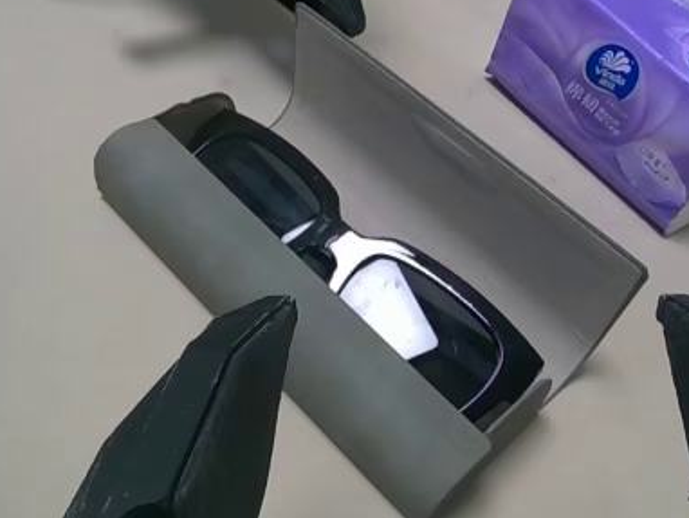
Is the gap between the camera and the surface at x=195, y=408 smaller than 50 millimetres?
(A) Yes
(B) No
B
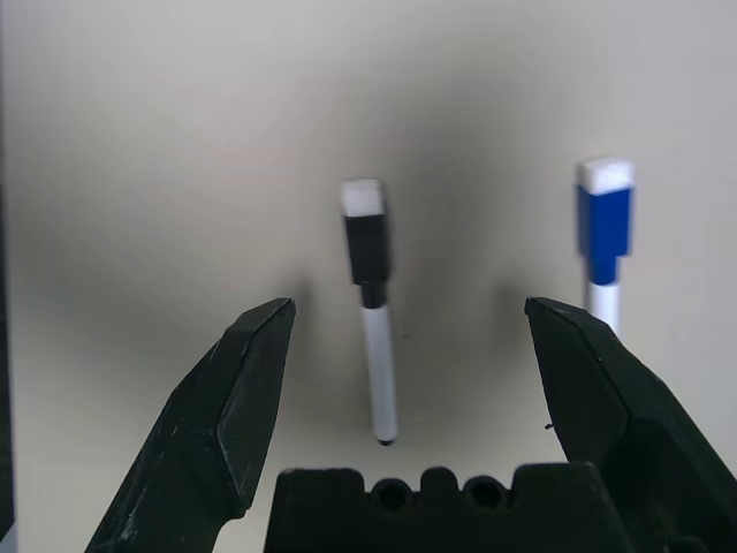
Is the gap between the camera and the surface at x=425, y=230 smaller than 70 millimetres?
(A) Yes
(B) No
B
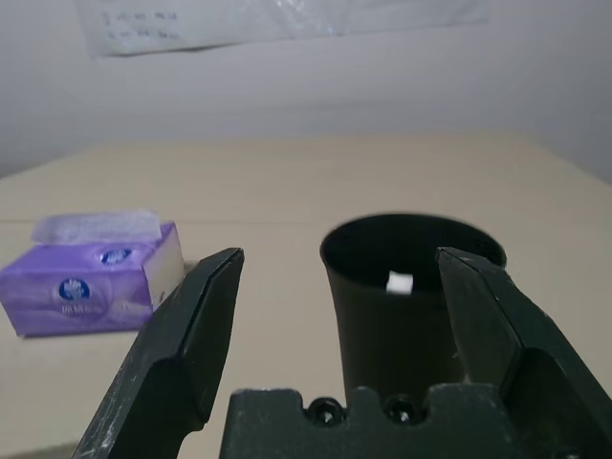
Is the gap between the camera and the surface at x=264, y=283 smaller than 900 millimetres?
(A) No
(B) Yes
B
